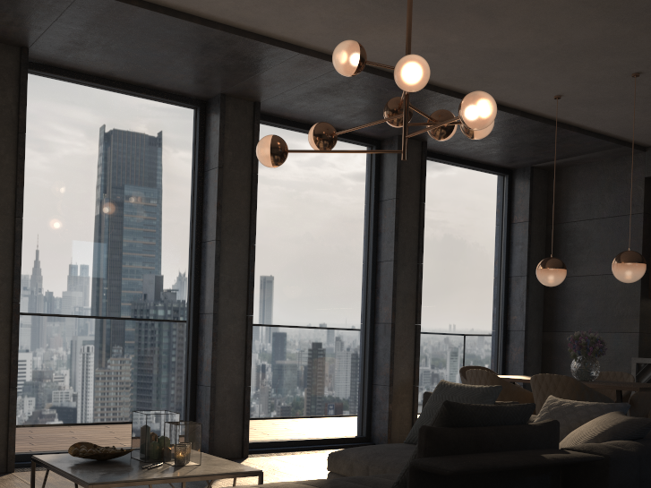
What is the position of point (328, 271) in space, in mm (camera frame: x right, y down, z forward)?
(25, 266, 7522)

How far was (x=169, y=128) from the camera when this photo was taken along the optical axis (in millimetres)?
6695

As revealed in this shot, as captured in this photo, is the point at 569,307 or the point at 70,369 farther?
the point at 569,307

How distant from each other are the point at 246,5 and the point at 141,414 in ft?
8.50

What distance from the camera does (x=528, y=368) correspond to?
28.5 ft

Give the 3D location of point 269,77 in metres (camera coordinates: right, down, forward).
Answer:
(-0.43, -1.26, 6.25)

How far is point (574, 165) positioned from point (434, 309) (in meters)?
2.22

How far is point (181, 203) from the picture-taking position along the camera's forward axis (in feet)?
22.0

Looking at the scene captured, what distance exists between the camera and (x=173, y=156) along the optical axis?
6692 millimetres

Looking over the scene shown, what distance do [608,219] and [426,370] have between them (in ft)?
8.04

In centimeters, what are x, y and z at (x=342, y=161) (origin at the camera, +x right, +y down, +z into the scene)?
(16, -78, 773)

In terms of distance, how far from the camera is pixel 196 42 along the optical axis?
5.59 meters

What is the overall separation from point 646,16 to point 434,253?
3.67 m

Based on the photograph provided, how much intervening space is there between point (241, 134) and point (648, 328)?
4505 millimetres

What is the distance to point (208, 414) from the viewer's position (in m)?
6.36

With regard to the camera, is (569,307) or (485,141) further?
(569,307)

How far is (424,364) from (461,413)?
16.8 ft

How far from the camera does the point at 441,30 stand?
5.39m

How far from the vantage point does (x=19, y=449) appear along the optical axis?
5.73 m

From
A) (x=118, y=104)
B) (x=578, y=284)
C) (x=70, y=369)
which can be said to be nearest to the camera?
(x=70, y=369)

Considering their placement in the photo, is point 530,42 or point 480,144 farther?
point 480,144

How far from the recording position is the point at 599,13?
506 cm

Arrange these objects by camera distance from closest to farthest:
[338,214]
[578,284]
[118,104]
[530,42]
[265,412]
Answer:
[530,42]
[118,104]
[265,412]
[338,214]
[578,284]
